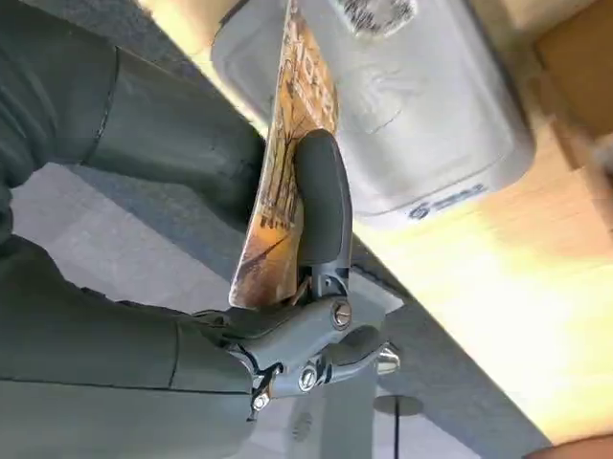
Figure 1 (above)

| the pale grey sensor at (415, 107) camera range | 6 inches |
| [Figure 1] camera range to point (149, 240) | 60 inches |
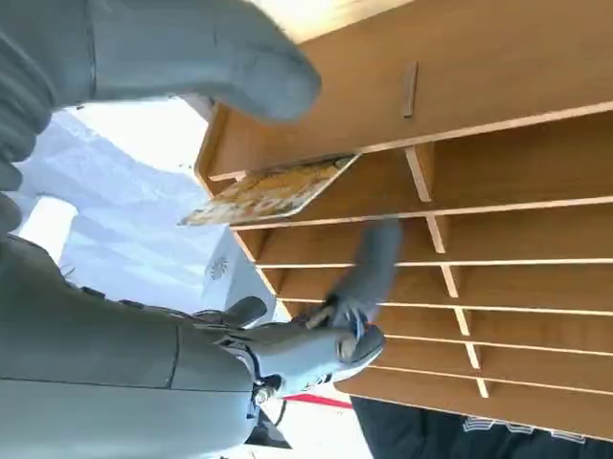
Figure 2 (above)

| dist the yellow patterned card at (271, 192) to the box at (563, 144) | 4 inches |
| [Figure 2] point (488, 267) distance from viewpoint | 7 inches |
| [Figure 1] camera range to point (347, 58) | 6 inches |
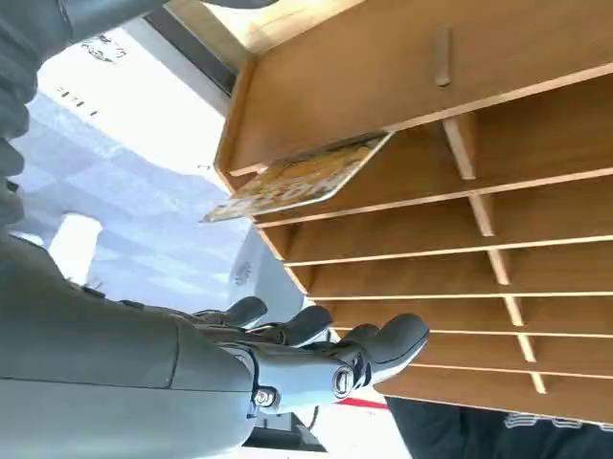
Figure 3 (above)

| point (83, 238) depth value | 107 inches |
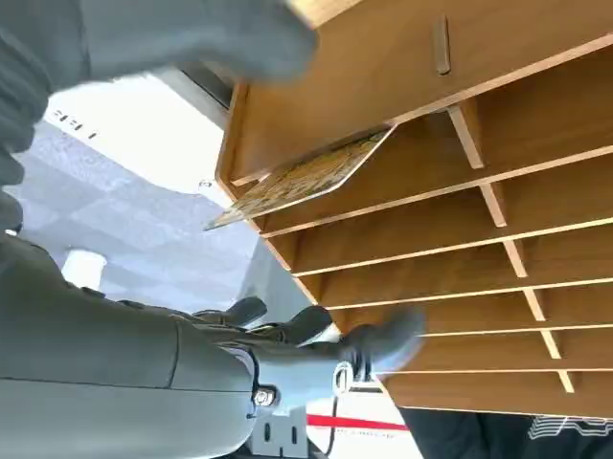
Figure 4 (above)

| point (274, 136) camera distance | 7 inches |
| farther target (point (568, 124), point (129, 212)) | point (129, 212) |
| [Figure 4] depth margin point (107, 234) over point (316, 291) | 85 inches |
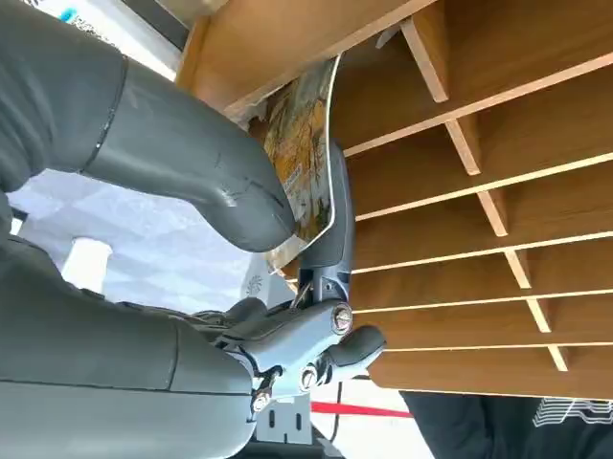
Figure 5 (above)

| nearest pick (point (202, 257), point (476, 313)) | point (476, 313) |
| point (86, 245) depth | 108 inches |
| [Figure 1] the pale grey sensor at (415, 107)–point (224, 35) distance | 3 inches |
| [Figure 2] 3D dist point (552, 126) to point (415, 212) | 2 inches |
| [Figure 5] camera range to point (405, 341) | 9 inches |
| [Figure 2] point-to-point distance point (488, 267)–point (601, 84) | 4 inches |
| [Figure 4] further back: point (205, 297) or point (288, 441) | point (205, 297) |
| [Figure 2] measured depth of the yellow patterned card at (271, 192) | 6 inches |
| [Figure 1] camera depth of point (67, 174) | 52 inches |
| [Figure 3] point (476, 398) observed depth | 9 inches |
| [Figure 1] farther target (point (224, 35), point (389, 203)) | point (389, 203) |
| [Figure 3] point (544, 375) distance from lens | 8 inches |
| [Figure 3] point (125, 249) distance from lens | 126 inches |
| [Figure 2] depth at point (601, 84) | 4 inches |
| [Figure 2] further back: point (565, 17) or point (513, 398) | point (513, 398) |
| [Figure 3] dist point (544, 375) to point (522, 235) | 4 inches |
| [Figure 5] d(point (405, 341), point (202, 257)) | 103 inches |
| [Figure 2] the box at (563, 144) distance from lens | 6 inches |
